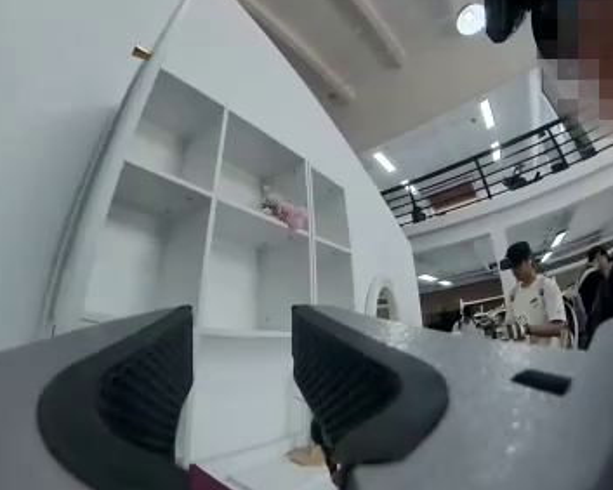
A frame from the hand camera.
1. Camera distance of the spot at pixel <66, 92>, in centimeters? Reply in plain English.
The estimated depth of the spot at pixel <66, 92> from the camera is 46.7 centimeters.
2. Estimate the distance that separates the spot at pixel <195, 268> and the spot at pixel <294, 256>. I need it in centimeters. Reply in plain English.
From the spot at pixel <195, 268> to the spot at pixel <294, 256> it is 41.1 centimeters.
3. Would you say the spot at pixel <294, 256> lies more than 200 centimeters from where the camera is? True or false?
false
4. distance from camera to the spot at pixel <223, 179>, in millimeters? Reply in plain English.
From where the picture was taken, the spot at pixel <223, 179> is about 938 millimeters away.
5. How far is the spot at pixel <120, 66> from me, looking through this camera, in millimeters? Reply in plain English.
The camera sees the spot at pixel <120, 66> at a depth of 611 millimeters.
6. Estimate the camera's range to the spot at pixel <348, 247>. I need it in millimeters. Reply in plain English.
The spot at pixel <348, 247> has a depth from the camera of 1121 millimeters.
